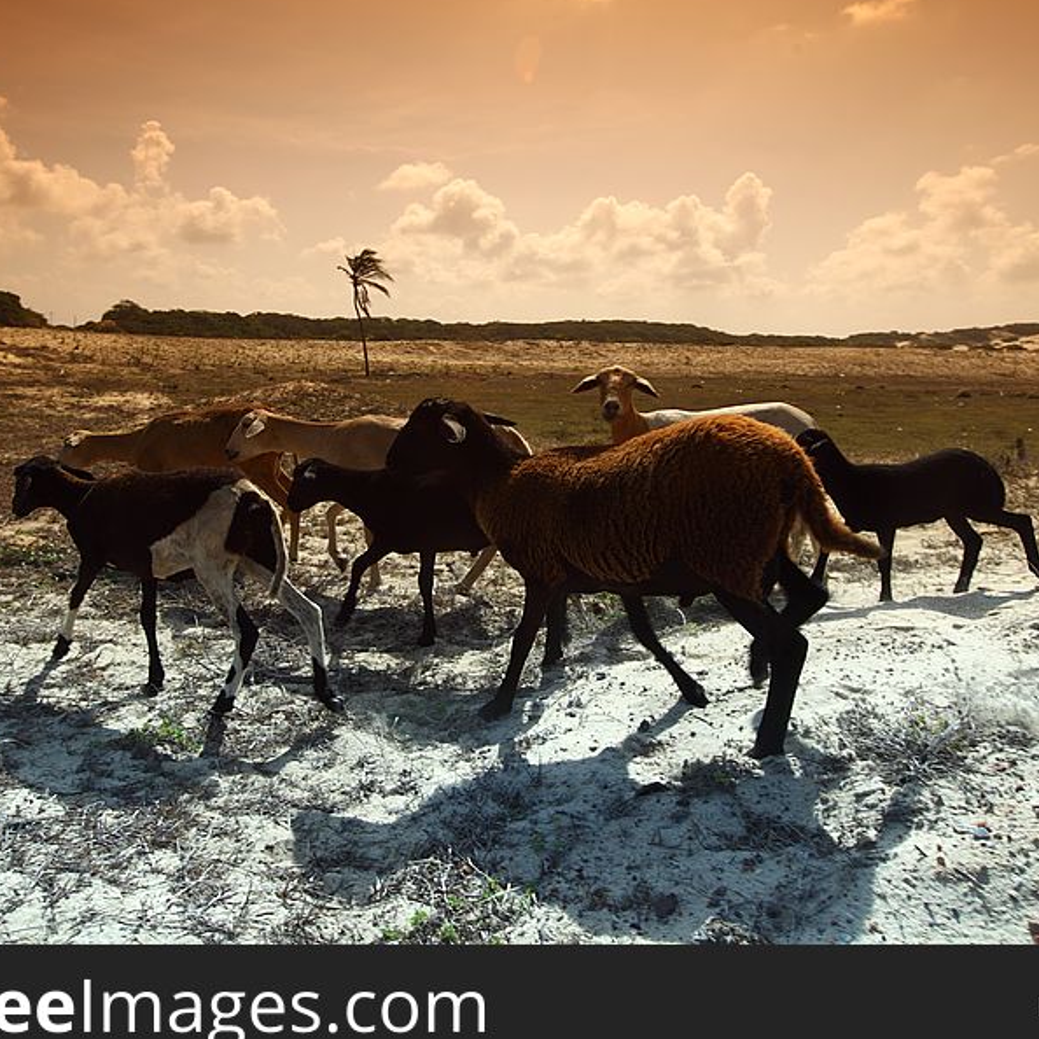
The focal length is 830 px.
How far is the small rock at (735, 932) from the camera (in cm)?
414.1
